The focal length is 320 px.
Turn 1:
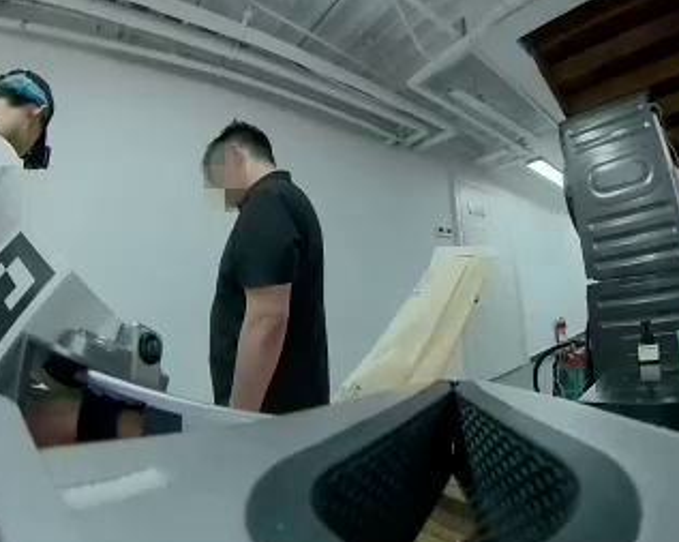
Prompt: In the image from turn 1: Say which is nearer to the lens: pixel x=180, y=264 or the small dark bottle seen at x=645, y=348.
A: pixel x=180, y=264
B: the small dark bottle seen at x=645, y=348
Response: B: the small dark bottle seen at x=645, y=348

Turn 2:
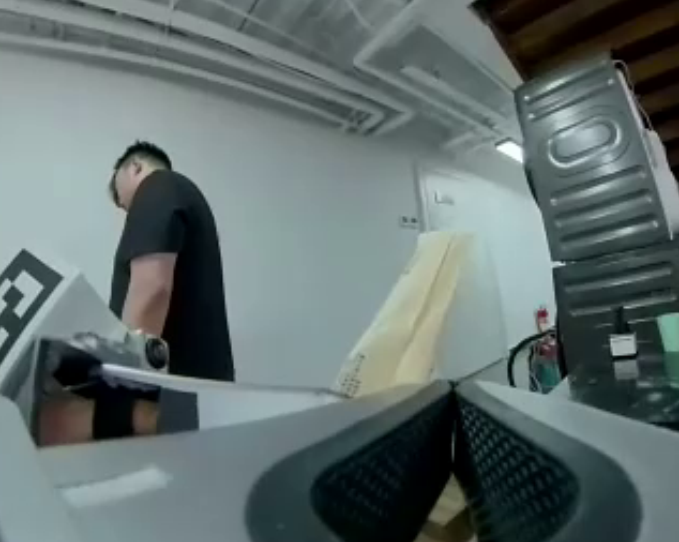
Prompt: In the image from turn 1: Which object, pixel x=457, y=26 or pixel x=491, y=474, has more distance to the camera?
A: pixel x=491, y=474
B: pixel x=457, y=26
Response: B: pixel x=457, y=26

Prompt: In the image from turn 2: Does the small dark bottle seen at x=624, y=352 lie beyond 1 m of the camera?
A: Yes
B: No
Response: B: No

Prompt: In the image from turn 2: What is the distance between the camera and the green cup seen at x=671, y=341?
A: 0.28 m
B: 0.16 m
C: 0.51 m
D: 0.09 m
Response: C: 0.51 m

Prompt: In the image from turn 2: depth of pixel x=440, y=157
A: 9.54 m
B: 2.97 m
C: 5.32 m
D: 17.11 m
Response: B: 2.97 m

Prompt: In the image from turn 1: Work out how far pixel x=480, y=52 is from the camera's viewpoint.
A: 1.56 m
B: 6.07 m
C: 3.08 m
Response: A: 1.56 m

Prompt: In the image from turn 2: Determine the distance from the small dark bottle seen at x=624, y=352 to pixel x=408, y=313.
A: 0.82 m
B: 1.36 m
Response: A: 0.82 m

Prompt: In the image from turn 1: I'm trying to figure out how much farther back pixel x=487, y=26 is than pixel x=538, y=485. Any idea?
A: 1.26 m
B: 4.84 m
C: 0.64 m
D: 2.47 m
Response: A: 1.26 m

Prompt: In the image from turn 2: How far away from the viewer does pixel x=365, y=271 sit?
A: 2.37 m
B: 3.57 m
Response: A: 2.37 m

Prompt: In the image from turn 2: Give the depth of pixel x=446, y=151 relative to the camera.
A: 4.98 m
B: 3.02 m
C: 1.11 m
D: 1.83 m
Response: B: 3.02 m

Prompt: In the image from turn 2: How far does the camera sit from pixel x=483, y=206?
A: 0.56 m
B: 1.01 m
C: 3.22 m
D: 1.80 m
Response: C: 3.22 m

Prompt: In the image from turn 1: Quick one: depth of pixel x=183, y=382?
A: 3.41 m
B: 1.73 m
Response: B: 1.73 m

